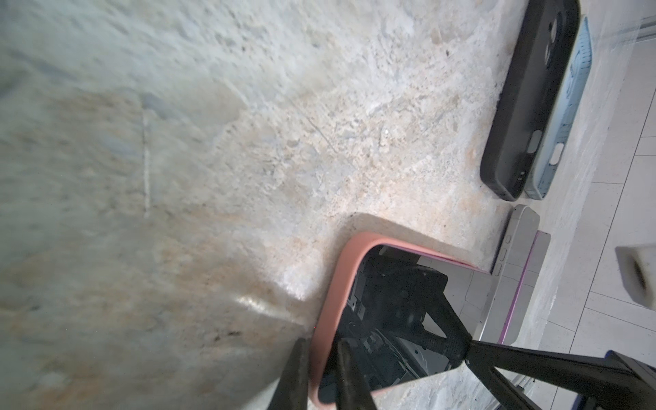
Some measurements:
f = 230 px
Which object has the greater depth, the surface at (x=541, y=234) or the surface at (x=171, y=372)? Answer in a sentence. In terms of distance to the camera, between the surface at (x=541, y=234) and the surface at (x=171, y=372) the larger belongs to the surface at (x=541, y=234).
Q: distance between the surface at (x=171, y=372) and the surface at (x=253, y=306) in inches? Answer in a sentence. The Euclidean distance from the surface at (x=171, y=372) to the surface at (x=253, y=306) measures 1.1 inches.
How far into the scene is the surface at (x=581, y=289), counting from the camera in inches? Answer in a sentence. In camera coordinates, the surface at (x=581, y=289) has a depth of 21.2 inches.
Of the two, the surface at (x=253, y=306) and the surface at (x=491, y=12), which one is farther back? Answer in a sentence. Of the surface at (x=253, y=306) and the surface at (x=491, y=12), the camera is farther from the surface at (x=491, y=12).
